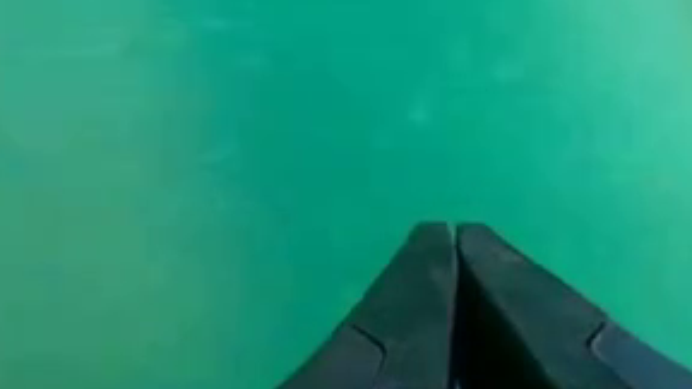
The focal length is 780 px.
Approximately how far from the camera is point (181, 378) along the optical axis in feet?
0.435

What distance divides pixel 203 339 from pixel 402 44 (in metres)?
0.071

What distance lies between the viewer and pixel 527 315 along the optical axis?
0.250 ft

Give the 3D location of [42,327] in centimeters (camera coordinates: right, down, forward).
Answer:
(-4.9, 2.1, 13.1)

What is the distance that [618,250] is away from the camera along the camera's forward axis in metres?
0.153

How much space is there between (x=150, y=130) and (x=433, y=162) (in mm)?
54

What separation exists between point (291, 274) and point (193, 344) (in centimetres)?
2.0

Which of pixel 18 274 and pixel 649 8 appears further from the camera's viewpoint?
pixel 649 8

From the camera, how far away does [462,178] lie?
153 mm

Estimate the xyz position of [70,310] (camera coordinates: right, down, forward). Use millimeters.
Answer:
(-45, 19, 133)

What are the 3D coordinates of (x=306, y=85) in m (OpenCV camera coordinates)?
(-0.008, -0.022, 0.153)

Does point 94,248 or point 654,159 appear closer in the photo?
point 94,248

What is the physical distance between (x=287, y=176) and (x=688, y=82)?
93 mm

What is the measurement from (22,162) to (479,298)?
0.301ft

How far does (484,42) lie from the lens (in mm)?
163

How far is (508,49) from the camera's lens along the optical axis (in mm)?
164

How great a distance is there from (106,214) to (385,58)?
62 mm

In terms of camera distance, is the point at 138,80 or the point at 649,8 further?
the point at 649,8

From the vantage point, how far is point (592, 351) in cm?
6.9

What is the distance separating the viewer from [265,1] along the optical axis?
0.158 m

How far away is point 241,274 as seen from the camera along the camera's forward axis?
139 millimetres
